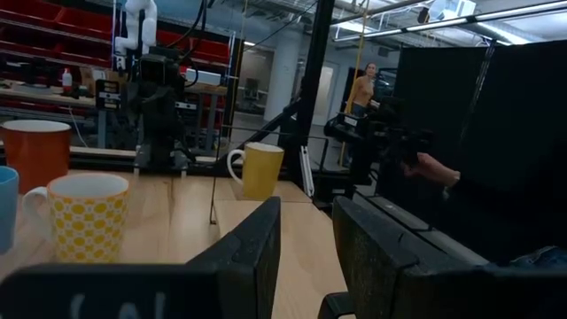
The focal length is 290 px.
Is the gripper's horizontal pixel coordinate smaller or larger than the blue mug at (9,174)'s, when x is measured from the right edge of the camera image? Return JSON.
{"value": "smaller"}
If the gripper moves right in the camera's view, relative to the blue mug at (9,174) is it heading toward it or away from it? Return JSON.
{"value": "away from it"}
